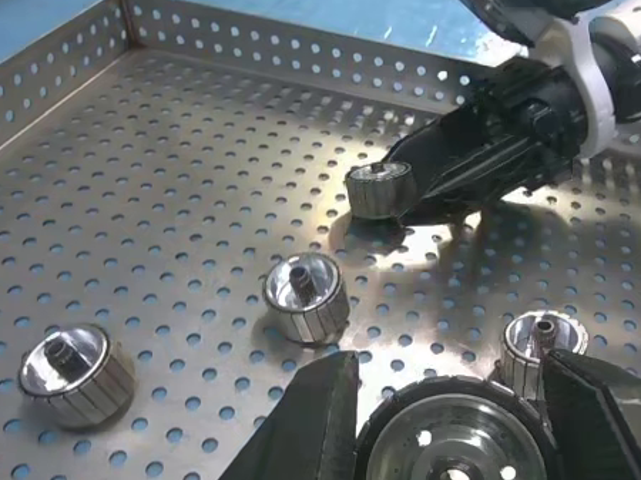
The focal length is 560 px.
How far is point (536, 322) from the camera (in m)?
0.231
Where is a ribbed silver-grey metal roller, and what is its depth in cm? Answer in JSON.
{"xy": [379, 188], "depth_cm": 28.8}
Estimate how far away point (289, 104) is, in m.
0.371
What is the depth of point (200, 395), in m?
0.226
